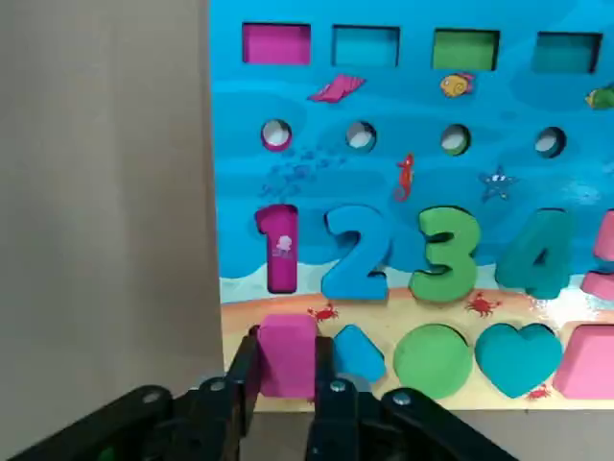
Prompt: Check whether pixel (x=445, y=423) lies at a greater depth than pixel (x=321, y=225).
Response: no

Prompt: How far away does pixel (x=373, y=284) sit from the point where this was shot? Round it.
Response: 16cm, roughly.

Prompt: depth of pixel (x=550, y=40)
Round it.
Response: 15cm from the camera.

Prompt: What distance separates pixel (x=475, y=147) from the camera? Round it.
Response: Around 16cm.

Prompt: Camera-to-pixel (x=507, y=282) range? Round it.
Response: About 17cm from the camera.

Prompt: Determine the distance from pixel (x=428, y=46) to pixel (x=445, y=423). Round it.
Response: Looks like 13cm.

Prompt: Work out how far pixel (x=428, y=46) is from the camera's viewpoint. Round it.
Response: I'd say 15cm.

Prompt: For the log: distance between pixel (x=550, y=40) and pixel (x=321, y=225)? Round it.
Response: 12cm

